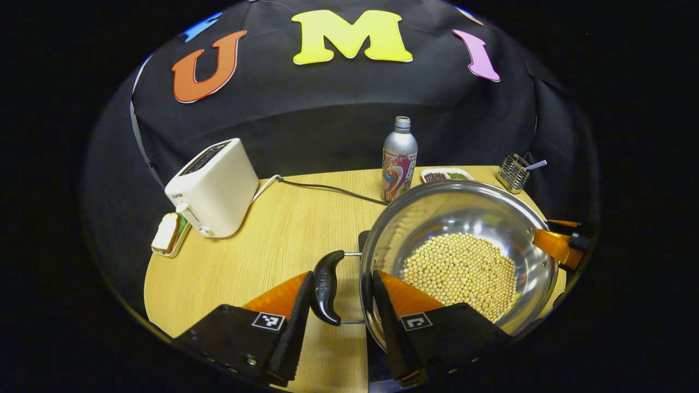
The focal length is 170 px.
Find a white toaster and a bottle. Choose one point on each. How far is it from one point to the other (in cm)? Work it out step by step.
White toaster: pixel (215, 185), depth ≈ 24.4 cm
Bottle: pixel (398, 158), depth ≈ 26.3 cm
Difference across the image ≈ 31.9 cm
Depth difference = 26.3 - 24.4 = 1.9 cm
Straight-line distance = √(difference across the image² + depth difference²) = √(31.9² + 1.9²) = 32.0 cm
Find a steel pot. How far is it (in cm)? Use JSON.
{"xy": [458, 240], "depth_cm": 19.5}
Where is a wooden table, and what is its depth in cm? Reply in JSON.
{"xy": [273, 240], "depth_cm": 28.8}
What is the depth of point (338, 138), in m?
0.500
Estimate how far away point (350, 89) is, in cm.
39.9
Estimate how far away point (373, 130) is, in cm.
49.2
